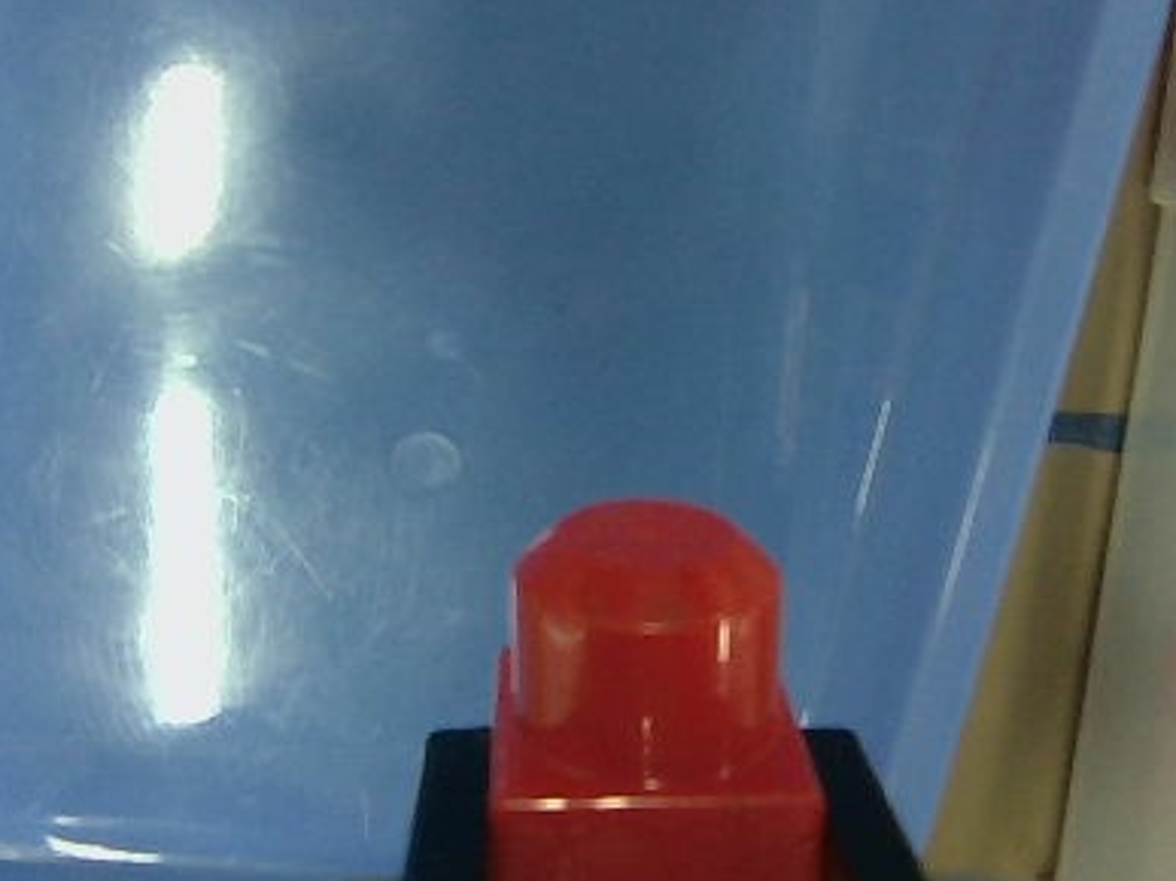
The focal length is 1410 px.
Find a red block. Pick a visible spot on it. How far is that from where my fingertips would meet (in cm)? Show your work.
Where the fingertips would meet: pixel (639, 813), depth ≈ 16.0 cm
Red block: pixel (645, 761), depth ≈ 13.8 cm
Forward = object depth - fingertip depth = 13.8 - 16.0 = -2.2 cm
Right of the fingertips ≈ -0.1 cm
Down from the fingertips ≈ -1.3 cm
Distance = √(forward² + right² + down²) = √((-2.2)² + (-0.1)² + (-1.3)²) = 2.6 cm
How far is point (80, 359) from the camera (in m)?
0.317
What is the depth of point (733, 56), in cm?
31.4
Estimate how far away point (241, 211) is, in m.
0.311
